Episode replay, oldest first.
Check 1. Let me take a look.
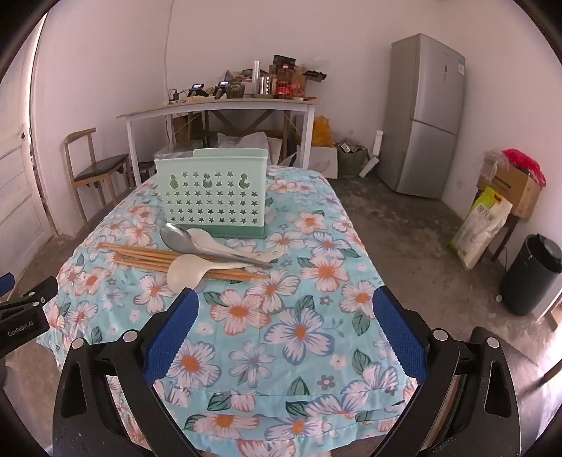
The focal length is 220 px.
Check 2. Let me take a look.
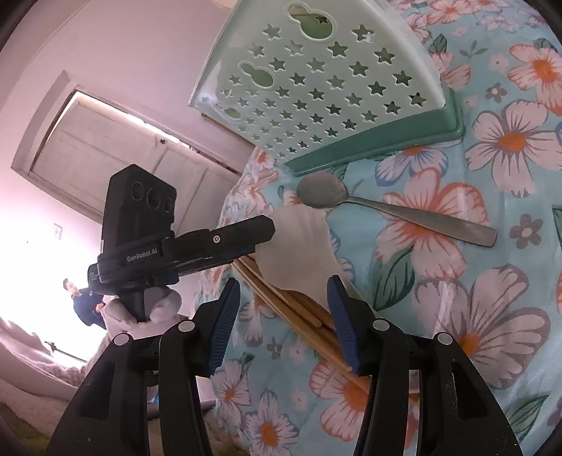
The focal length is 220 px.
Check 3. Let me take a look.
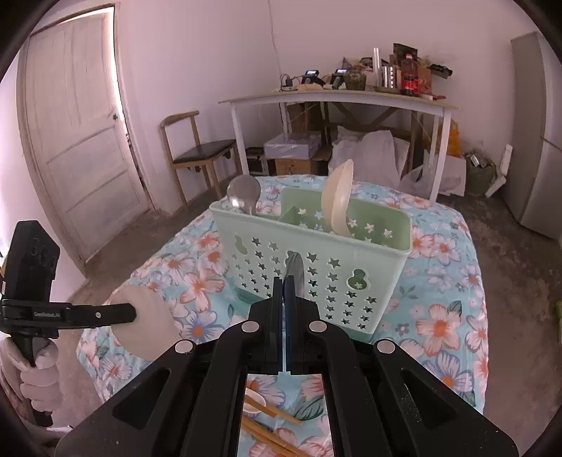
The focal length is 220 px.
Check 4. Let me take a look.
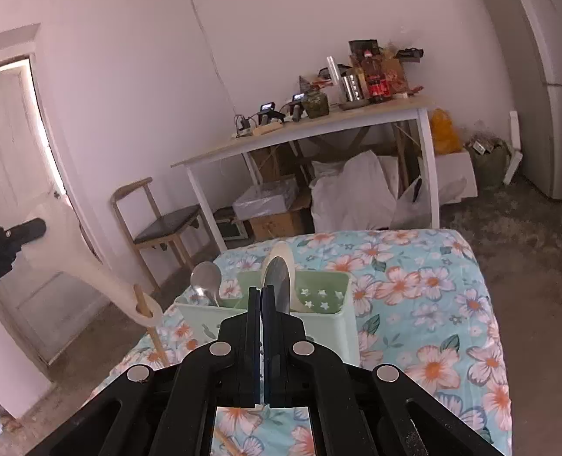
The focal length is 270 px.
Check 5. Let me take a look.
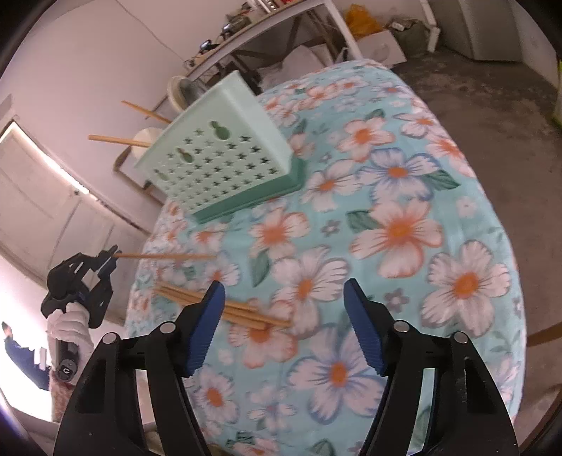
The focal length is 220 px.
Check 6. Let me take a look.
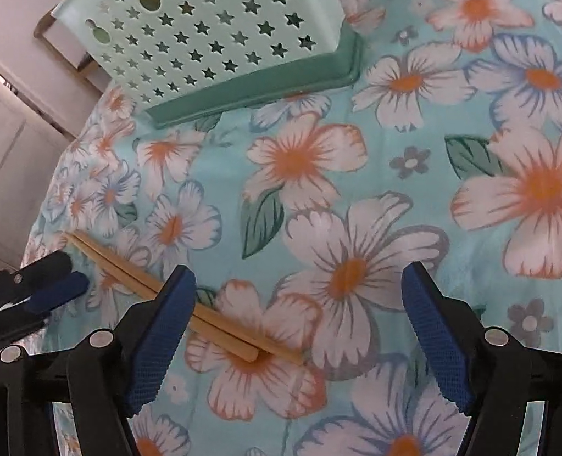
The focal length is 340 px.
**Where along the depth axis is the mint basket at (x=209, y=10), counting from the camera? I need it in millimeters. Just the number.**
156

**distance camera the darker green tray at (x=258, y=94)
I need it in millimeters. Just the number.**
206

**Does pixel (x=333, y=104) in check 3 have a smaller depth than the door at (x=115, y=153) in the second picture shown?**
No.

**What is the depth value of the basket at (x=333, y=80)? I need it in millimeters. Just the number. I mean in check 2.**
124

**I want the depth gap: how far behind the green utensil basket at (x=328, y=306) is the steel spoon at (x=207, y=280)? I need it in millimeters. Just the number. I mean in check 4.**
88

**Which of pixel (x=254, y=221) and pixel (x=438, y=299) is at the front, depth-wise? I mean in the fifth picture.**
pixel (x=438, y=299)

